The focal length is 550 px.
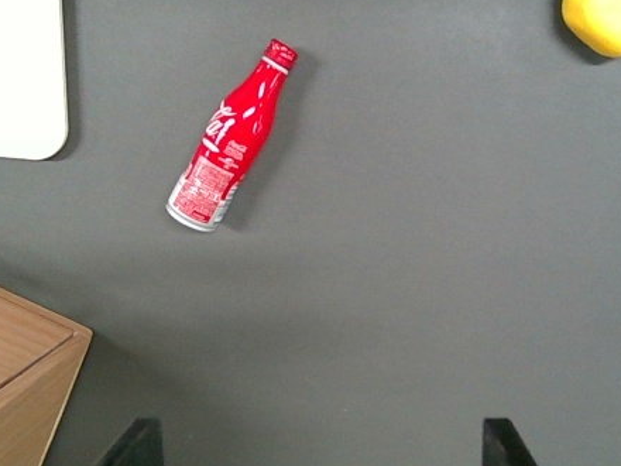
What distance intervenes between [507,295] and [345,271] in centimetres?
16.9

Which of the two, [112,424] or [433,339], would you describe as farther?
[112,424]

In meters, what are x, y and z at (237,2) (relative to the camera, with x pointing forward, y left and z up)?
(0.516, 0.067, 0.215)

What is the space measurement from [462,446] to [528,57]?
0.412 meters

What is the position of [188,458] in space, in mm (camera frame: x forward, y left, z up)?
(619, 137, -255)

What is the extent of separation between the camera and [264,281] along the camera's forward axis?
1.862ft

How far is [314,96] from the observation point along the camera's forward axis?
52.6cm

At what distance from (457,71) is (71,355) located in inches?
17.91

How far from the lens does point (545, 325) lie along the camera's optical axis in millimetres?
547

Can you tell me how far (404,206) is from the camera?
21.16 inches

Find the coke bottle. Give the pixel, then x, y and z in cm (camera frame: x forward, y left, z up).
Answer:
(230,140), at (48.6, 6.9, 8.1)

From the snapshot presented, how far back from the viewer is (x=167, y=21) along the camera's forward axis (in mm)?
526

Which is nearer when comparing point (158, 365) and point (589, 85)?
point (589, 85)

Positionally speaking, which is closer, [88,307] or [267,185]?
[267,185]

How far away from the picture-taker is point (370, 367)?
1.888ft

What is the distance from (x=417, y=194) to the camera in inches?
21.01

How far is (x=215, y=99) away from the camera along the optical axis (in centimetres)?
53.6

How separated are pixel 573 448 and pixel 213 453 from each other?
400 millimetres
